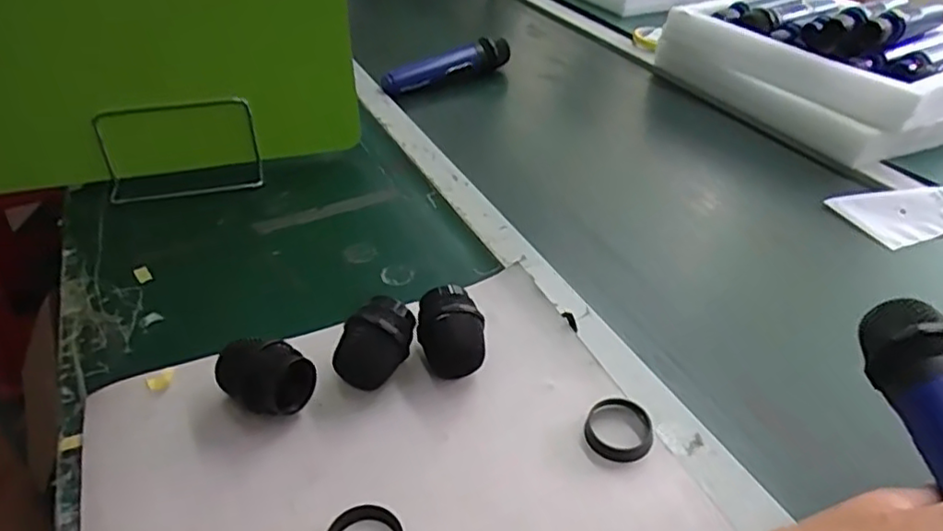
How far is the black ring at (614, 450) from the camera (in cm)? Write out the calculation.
Edges: (583, 430), (653, 430)
Physical span ≈ 4.6 cm
Apparent span = 653 − 583 = 70 px
Focal length ≈ 640 px
Distance from the camera = focal length × physical span / apparent span = 640 × 4.6 / 70 = 42.1 cm
